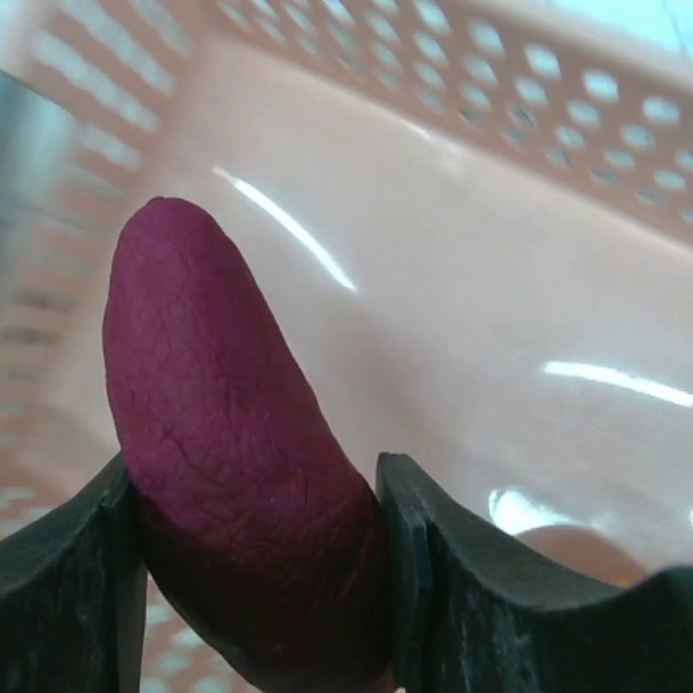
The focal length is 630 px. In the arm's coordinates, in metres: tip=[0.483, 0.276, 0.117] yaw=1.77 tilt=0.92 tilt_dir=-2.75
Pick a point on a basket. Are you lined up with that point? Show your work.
Basket: at (518, 229)
Spot straight below the gripper: (273, 461)
Offset right in the picture: about 0.067 m
Offset up in the picture: about 0.075 m
Picture right, in the arm's axes = (cos(yaw), sin(yaw)) = (cos(1.77), sin(1.77)) = (-0.198, 0.980)
Picture up, in the arm's axes = (-sin(yaw), cos(yaw)) = (-0.980, -0.198)
Move = offset right * picture right + offset up * picture up = 0.067 * (-0.198, 0.980) + 0.075 * (-0.980, -0.198) = (-0.087, 0.051) m
Target = tip + move = (0.483, 0.276) + (-0.087, 0.051) = (0.396, 0.327) m
Distance to move = sqrt((-0.087)^2 + 0.051^2) = 0.101 m
Lined up (within 0.02 m)? 0.101 >= 0.02, so no
